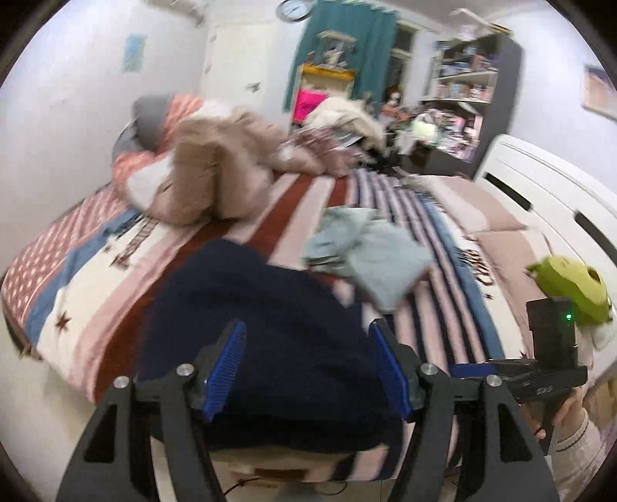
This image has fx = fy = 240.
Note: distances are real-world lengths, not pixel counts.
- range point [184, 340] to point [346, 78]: 298.9 cm.
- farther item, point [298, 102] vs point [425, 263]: Point [298, 102].
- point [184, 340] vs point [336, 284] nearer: Point [184, 340].
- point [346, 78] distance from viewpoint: 212.5 cm.
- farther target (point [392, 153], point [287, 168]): Point [392, 153].
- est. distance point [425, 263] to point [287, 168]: 72.8 cm.
